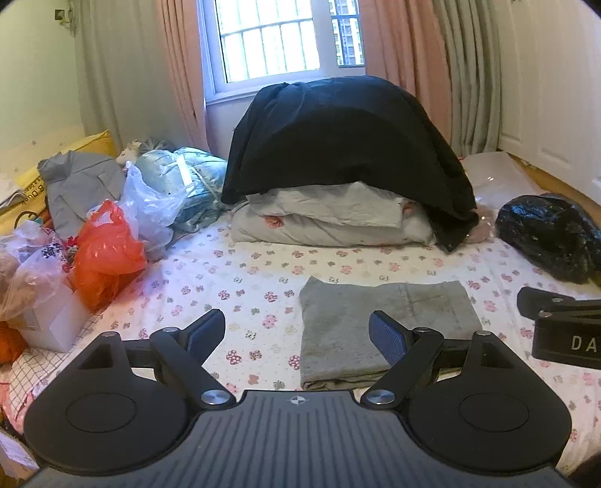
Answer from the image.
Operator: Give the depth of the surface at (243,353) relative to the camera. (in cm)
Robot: 46.6 centimetres
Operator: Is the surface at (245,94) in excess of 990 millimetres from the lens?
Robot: Yes
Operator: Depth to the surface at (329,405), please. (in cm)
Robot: 5.8 centimetres
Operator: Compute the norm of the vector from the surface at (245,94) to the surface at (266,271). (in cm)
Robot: 104.1 centimetres
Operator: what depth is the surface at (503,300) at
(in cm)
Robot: 46.2 centimetres
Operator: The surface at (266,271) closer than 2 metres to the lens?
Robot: Yes
